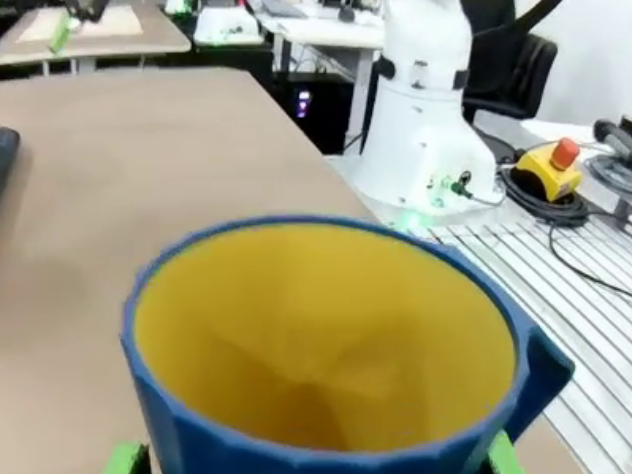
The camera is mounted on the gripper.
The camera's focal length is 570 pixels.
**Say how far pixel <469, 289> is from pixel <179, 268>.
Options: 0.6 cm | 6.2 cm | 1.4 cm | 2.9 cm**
6.2 cm

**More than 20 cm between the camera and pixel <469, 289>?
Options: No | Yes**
No

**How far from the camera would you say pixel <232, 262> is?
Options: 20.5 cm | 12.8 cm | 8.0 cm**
12.8 cm

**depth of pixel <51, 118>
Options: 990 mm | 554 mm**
554 mm

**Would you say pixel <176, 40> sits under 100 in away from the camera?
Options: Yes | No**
Yes

